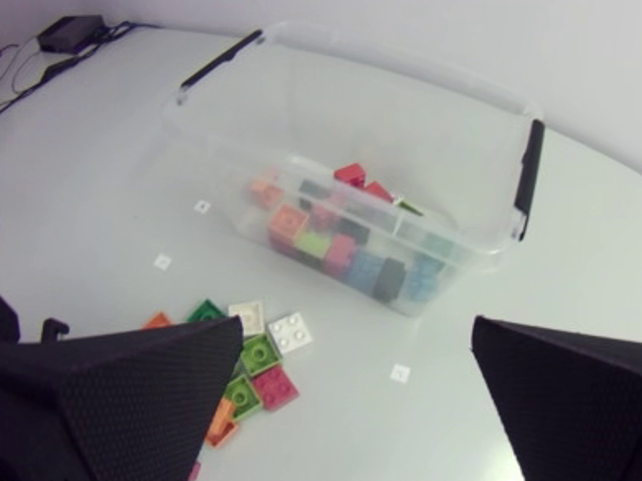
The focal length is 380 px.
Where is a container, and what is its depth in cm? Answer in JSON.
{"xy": [364, 150], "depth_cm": 42.1}
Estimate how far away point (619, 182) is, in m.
0.507
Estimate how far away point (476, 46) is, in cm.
52.1
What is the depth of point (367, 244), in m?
0.279
